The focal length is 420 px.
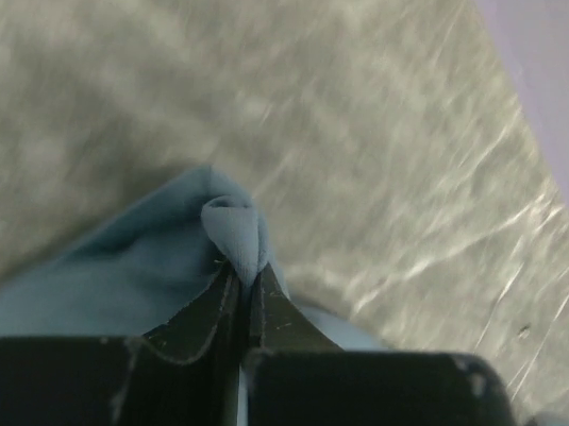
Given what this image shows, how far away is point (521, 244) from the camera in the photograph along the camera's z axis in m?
0.301

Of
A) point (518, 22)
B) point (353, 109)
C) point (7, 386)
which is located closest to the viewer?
point (7, 386)

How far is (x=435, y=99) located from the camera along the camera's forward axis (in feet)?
0.714

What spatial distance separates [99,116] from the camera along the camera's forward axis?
13.6cm

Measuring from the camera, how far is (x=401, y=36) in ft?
0.641

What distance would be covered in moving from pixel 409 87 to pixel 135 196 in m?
0.140

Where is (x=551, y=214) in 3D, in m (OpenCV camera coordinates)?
(0.197, 0.001, 0.313)

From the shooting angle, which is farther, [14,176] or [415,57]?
[415,57]

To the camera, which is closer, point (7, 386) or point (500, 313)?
point (7, 386)

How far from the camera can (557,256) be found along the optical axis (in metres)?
0.336

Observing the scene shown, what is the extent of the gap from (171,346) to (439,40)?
0.200 meters

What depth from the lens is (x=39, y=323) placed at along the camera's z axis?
0.459 feet

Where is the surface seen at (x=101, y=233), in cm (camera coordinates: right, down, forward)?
(-6.5, 0.7, 14.4)

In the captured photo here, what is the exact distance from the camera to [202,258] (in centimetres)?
16.3

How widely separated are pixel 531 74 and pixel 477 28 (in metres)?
0.049

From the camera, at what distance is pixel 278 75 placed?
0.167 m

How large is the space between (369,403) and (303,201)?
0.160 m

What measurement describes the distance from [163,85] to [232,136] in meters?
0.032

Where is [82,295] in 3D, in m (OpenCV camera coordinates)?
(-0.073, 0.030, 0.146)

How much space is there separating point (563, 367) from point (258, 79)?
1.367ft

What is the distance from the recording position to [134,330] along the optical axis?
158 mm

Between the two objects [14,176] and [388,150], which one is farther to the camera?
[388,150]

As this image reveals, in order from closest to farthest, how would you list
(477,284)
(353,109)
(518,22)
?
(353,109)
(518,22)
(477,284)
